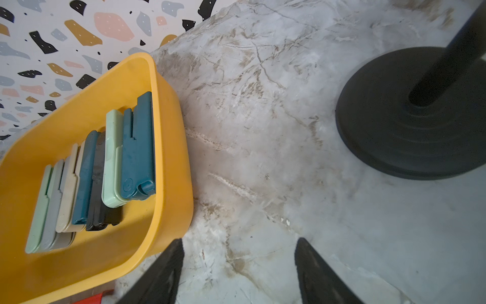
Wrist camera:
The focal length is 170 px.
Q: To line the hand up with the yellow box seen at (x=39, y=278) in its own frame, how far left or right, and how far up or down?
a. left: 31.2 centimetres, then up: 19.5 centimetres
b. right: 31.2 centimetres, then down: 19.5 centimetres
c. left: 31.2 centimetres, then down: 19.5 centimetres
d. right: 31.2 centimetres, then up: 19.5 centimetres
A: c
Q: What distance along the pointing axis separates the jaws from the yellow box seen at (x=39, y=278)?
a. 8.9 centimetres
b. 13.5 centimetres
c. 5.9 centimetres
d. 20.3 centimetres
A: a
